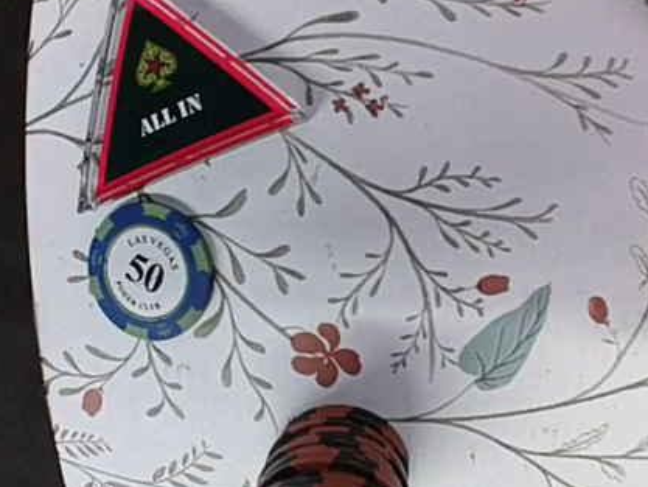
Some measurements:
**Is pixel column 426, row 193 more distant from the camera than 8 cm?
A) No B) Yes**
B

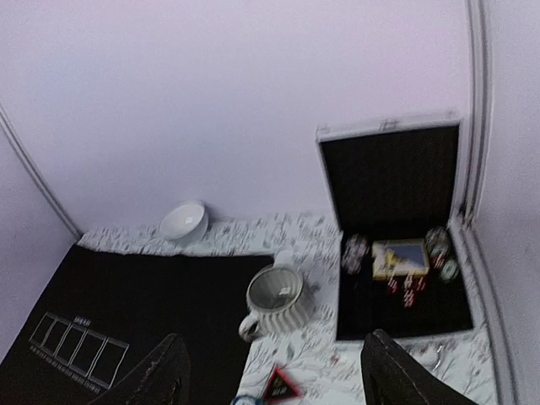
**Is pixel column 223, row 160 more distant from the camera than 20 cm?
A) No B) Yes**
B

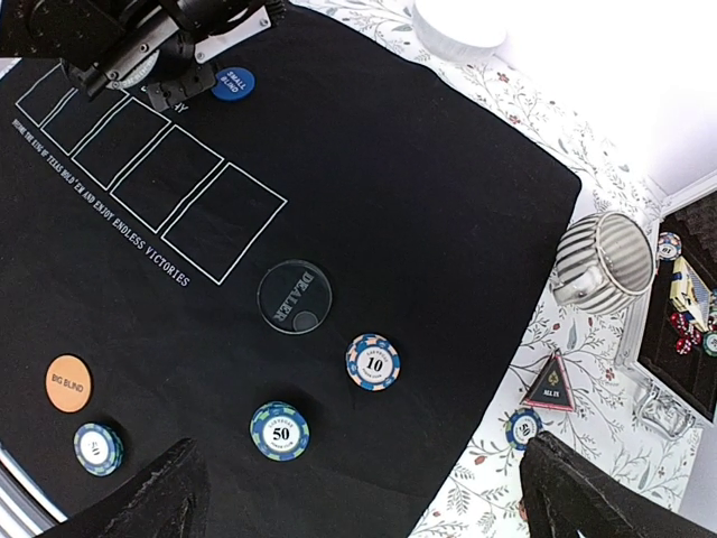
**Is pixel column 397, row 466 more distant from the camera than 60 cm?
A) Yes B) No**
B

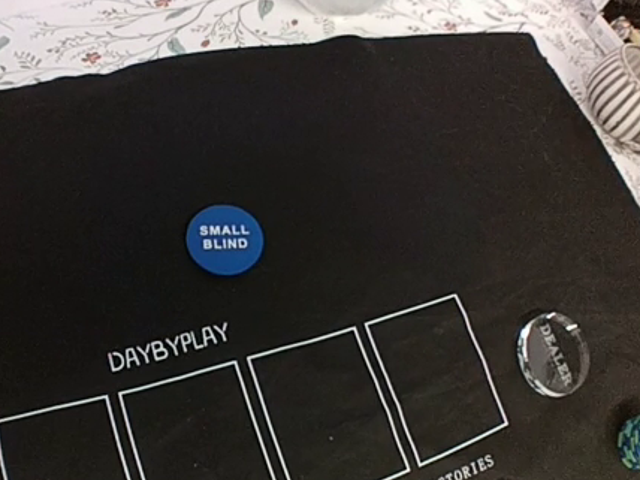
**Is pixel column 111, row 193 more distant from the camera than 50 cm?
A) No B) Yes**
A

